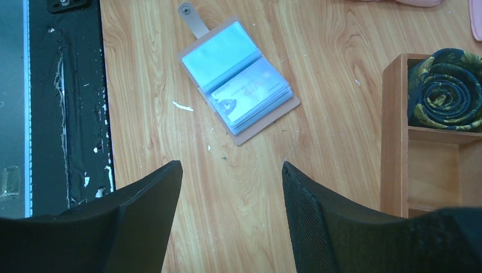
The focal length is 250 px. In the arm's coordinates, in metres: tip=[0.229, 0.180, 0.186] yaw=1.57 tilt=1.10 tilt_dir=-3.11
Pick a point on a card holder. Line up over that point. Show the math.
Card holder: pixel (223, 60)
Where the gripper would land: (242, 181)
Error right in the image ≈ -0.025 m
Error up in the image ≈ 0.163 m
Image right, in the arm's axes = (cos(yaw), sin(yaw)) = (cos(1.57), sin(1.57)) = (0.001, 1.000)
Image up, in the arm's axes = (-sin(yaw), cos(yaw)) = (-1.000, 0.001)
Move = error right * image right + error up * image up = -0.025 * (0.001, 1.000) + 0.163 * (-1.000, 0.001) = (-0.163, -0.025) m
Goal = tip + move = (0.229, 0.180) + (-0.163, -0.025) = (0.066, 0.155) m
Length of the move = sqrt((-0.163)^2 + (-0.025)^2) = 0.165 m
Lined up to begin with (within 0.02 m)? 0.165 >= 0.02, so no
